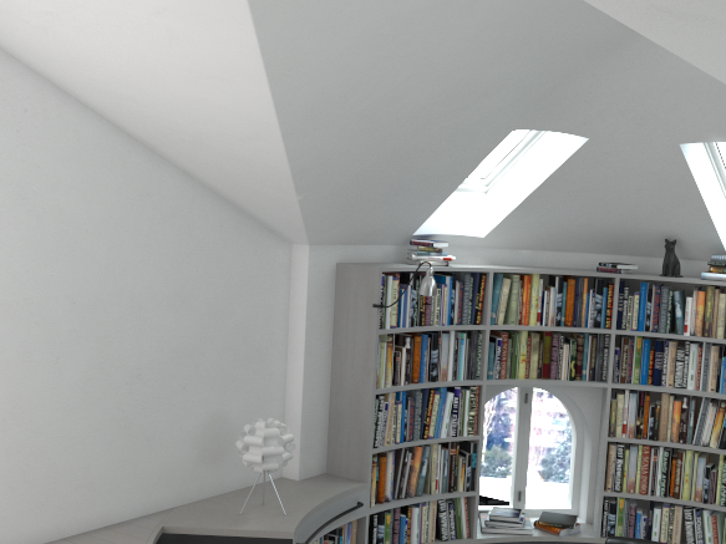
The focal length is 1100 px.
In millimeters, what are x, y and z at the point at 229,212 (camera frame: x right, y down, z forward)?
(-756, -340, 6435)

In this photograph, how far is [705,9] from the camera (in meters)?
3.13

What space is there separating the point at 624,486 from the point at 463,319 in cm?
169

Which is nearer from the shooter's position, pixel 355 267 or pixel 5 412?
pixel 5 412

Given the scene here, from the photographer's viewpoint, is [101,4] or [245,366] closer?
[101,4]

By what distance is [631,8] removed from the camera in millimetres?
3246

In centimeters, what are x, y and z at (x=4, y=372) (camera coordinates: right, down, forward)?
(-167, 47, 533)

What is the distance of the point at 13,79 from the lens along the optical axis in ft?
17.2

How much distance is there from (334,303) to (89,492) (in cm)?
200

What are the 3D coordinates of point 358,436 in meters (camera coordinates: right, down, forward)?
(-0.03, 1.04, 6.98)

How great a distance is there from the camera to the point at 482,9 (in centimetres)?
477

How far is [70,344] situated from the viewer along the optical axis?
221 inches

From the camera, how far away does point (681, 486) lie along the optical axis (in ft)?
24.6

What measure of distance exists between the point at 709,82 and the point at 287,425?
3.27 metres

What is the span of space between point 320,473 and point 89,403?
6.13 feet

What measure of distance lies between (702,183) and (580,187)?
785 mm

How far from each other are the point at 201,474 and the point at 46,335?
1395mm

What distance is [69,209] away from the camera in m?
5.55

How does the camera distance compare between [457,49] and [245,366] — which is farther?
[245,366]

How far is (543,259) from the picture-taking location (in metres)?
7.85

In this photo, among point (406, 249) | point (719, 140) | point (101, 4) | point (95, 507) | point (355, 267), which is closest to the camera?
point (101, 4)

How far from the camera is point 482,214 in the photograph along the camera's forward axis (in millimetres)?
7582

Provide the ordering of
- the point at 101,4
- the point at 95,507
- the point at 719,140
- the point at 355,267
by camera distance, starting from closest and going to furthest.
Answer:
the point at 101,4, the point at 95,507, the point at 719,140, the point at 355,267
